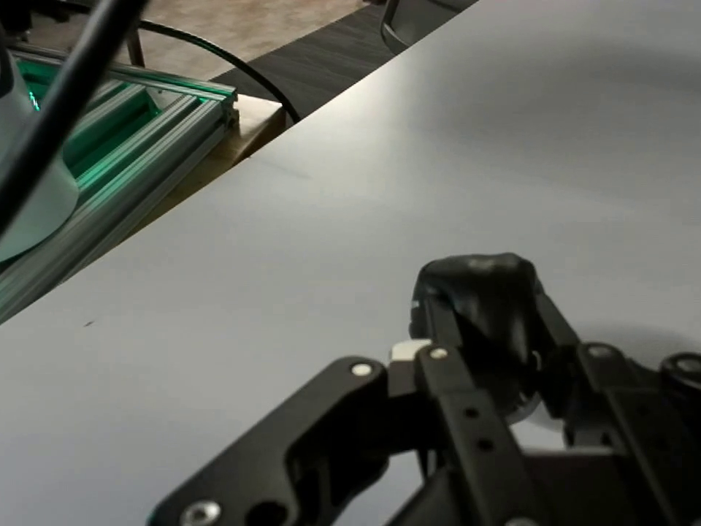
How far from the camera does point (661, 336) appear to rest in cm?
25.4

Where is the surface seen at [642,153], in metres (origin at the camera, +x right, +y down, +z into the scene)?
(0.228, -0.086, 0.403)

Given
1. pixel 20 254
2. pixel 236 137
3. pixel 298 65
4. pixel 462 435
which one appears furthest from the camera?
pixel 298 65

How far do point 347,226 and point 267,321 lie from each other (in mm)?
84

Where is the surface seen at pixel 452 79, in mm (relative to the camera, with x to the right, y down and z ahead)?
(94, -169, 487)

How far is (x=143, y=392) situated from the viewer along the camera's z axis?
8.59 inches

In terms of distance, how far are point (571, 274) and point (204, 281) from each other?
19.3 cm

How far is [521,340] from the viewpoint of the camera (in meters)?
0.15

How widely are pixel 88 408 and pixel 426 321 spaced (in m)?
0.14

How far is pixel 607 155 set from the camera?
0.40 m

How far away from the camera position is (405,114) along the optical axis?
1.397 feet

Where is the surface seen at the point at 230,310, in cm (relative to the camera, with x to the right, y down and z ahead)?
(-5.5, 2.2, 25.4)

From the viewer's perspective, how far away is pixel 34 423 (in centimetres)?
20.7

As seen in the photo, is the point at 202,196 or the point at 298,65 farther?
the point at 298,65

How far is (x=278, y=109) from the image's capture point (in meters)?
0.61

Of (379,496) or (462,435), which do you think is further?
(379,496)

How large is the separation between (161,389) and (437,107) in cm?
32.1

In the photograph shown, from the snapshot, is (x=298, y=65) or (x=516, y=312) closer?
(x=516, y=312)

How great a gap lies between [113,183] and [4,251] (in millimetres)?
95

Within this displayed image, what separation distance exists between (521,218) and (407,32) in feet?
5.95

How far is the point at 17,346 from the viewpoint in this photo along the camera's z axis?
0.23 metres

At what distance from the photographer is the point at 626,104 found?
18.62 inches

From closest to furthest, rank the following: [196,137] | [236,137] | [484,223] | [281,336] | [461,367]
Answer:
[461,367], [281,336], [484,223], [196,137], [236,137]
